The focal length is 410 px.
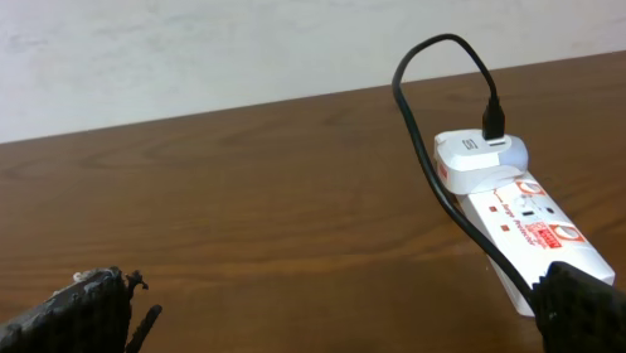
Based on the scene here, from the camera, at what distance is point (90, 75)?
581 mm

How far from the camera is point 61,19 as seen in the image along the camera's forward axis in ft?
1.768

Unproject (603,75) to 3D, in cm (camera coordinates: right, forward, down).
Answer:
(39.0, 52.4, -13.6)

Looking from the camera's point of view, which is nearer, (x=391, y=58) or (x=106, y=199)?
(x=106, y=199)

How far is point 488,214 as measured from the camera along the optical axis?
30.9 centimetres

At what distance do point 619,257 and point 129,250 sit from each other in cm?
40.1

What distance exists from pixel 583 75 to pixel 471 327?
450 millimetres

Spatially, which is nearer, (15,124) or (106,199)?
(106,199)

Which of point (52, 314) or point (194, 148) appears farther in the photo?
point (194, 148)

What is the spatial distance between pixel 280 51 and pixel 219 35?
0.084m

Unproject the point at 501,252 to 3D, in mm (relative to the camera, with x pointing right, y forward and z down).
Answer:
(130, 278, 52)

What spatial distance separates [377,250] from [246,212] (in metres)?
0.139

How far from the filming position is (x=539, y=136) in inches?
16.91

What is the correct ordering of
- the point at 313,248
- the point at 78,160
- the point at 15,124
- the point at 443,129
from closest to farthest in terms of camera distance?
the point at 313,248 < the point at 443,129 < the point at 78,160 < the point at 15,124

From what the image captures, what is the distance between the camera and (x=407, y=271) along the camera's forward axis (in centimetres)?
30.2

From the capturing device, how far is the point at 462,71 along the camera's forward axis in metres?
0.589

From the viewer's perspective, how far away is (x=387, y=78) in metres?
0.593

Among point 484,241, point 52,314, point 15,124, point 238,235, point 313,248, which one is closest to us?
point 52,314

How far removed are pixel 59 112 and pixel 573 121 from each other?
27.18 inches

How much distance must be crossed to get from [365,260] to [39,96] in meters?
0.549

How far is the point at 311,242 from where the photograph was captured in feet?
1.140

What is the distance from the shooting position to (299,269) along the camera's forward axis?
0.326 m

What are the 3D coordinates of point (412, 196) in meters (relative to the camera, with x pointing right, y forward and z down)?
(0.091, 0.372, 0.018)
